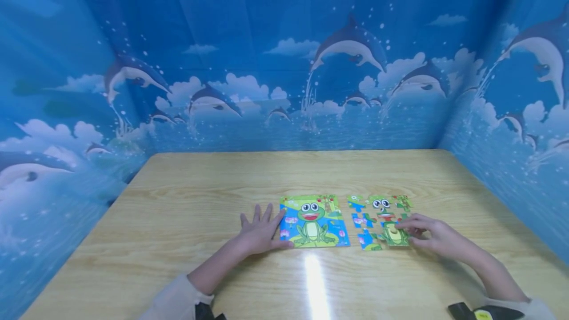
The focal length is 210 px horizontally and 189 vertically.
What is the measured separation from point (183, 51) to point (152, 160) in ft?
1.255

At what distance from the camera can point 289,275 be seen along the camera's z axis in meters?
0.401

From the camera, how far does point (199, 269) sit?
352 mm

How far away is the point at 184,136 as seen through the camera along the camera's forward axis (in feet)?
2.240

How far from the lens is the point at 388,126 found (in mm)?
664

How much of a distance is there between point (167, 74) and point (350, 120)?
54.0cm

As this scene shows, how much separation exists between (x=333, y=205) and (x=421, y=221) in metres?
0.187

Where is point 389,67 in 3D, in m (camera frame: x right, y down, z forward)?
(0.273, -0.269, 0.552)

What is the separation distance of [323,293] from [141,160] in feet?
2.141

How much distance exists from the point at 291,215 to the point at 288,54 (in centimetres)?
43.9

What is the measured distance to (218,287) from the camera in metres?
0.387

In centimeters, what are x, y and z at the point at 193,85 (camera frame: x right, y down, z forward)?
(-25.5, -23.1, 58.6)

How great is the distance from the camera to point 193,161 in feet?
2.262

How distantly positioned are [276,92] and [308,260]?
1.518ft

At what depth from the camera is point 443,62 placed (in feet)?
1.797

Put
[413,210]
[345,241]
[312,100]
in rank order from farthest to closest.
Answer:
[312,100] → [413,210] → [345,241]

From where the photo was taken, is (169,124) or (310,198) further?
(169,124)

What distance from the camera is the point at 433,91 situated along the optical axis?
0.595 metres

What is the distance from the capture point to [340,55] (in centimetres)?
53.0

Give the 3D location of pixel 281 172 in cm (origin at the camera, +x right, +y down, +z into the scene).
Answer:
(-1.0, 4.0, 63.3)

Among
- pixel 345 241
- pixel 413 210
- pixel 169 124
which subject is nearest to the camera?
pixel 345 241

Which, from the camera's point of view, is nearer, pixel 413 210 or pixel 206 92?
pixel 413 210
